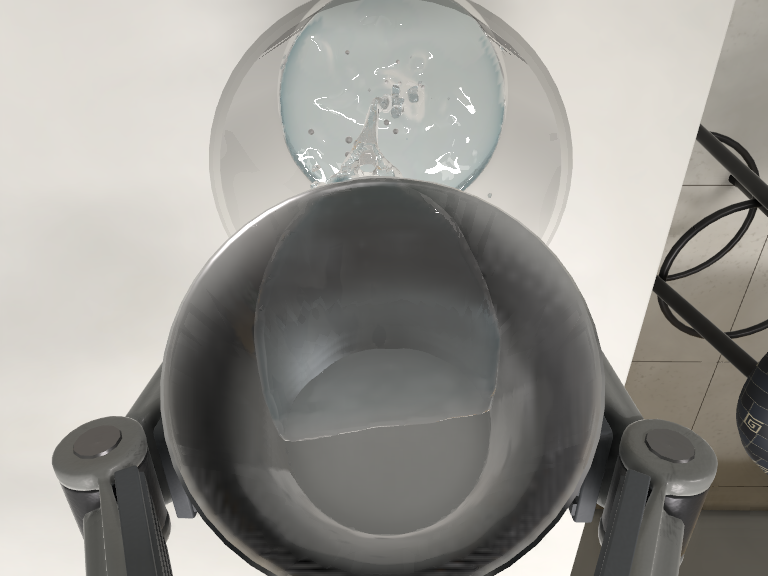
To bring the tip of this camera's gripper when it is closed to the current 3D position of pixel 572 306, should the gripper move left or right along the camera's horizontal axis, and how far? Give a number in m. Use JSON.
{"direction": "right", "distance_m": 0.036}

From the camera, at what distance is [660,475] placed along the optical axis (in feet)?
0.29

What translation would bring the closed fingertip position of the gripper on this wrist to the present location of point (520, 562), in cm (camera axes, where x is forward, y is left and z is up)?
(28.0, -10.4, -18.9)

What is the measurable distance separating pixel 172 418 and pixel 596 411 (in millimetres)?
74

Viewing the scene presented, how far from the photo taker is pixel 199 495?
89mm

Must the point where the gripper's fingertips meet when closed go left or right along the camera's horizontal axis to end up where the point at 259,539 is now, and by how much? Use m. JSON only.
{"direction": "left", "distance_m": 0.022}

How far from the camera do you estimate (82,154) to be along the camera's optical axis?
255 mm

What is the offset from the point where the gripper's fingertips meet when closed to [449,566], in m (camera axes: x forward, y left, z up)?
(-0.042, -0.011, -0.028)

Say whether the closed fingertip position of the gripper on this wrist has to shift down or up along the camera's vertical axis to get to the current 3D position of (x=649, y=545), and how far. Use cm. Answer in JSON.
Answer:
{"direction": "down", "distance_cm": 1.7}

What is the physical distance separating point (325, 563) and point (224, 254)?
0.202ft

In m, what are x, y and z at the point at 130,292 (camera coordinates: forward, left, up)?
(0.295, 0.137, -0.002)

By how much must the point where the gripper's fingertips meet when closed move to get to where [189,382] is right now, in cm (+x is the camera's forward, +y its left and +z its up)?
(-3.0, 3.8, 0.2)

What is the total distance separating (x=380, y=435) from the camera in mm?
149

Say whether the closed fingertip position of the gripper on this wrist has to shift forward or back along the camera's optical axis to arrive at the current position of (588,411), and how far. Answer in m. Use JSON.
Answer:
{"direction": "back", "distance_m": 0.039}

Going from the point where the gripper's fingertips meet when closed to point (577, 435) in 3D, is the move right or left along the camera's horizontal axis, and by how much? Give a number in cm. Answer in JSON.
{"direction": "right", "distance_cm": 3.4}

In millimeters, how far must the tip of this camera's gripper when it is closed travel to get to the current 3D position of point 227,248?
49

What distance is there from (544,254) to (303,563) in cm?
7.2

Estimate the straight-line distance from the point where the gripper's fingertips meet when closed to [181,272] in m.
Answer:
0.19

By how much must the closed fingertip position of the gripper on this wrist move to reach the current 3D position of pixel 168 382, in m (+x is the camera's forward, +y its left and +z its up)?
(-0.037, 0.039, 0.003)

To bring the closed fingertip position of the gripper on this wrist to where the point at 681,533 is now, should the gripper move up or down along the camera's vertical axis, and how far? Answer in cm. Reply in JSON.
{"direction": "down", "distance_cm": 2.0}
